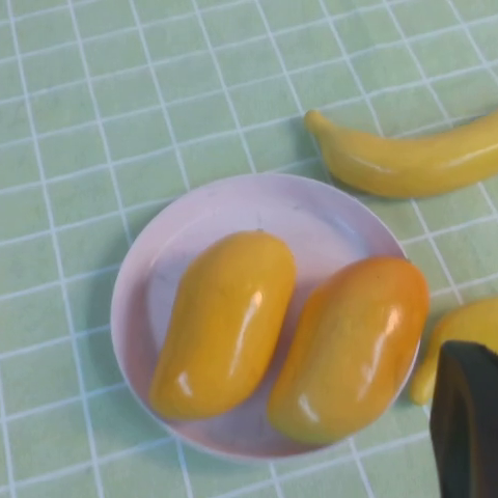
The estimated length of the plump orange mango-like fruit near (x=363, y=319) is 0.109 m.
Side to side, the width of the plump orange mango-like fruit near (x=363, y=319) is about 0.064 m.
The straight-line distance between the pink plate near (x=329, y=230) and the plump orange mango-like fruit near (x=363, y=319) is 0.103 m.
